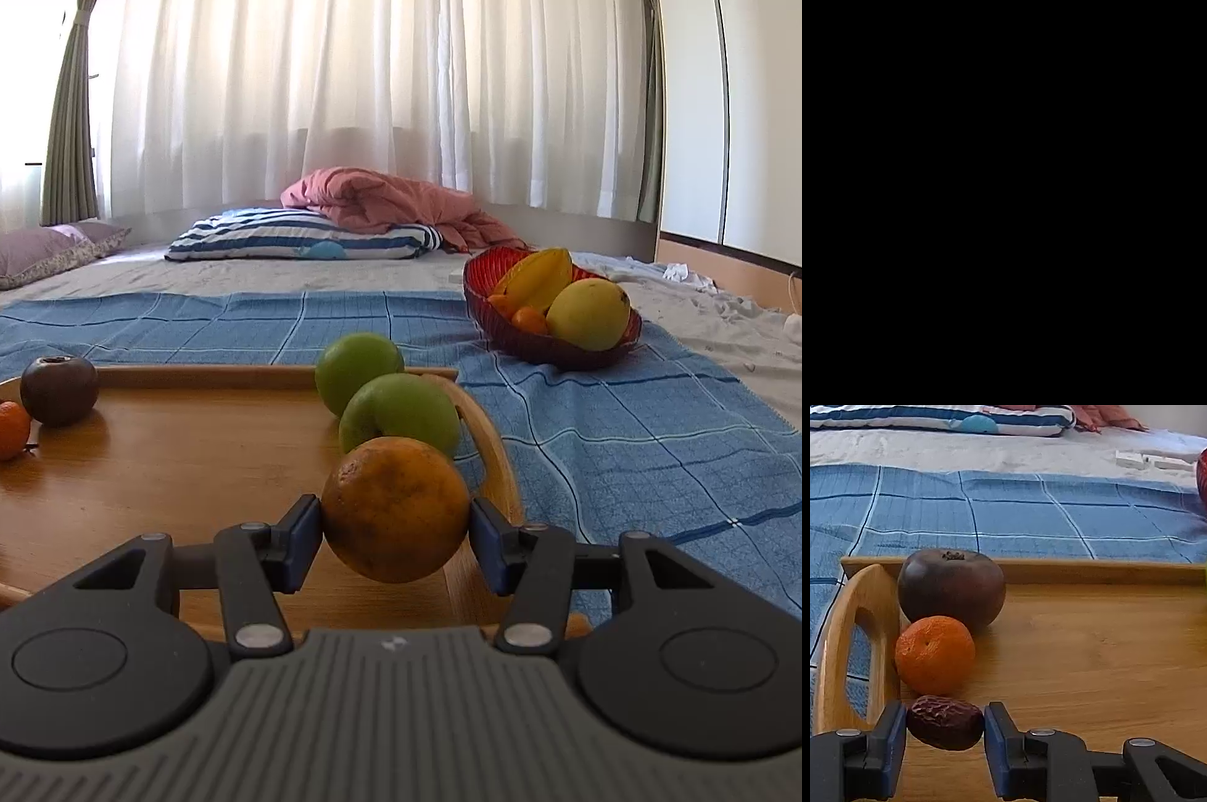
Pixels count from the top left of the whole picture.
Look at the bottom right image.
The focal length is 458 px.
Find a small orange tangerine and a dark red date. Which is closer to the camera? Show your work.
Small orange tangerine: pixel (935, 654), depth ≈ 21.0 cm
Dark red date: pixel (946, 729), depth ≈ 13.8 cm
Compare the depths: 13.8 < 21.0
Closer: dark red date
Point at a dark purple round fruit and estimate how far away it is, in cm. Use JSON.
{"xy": [952, 588], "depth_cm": 24.8}
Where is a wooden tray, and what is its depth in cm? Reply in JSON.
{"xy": [1134, 682], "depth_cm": 23.8}
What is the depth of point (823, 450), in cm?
79.1
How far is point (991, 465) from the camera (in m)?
0.724
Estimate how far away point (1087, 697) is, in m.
0.227
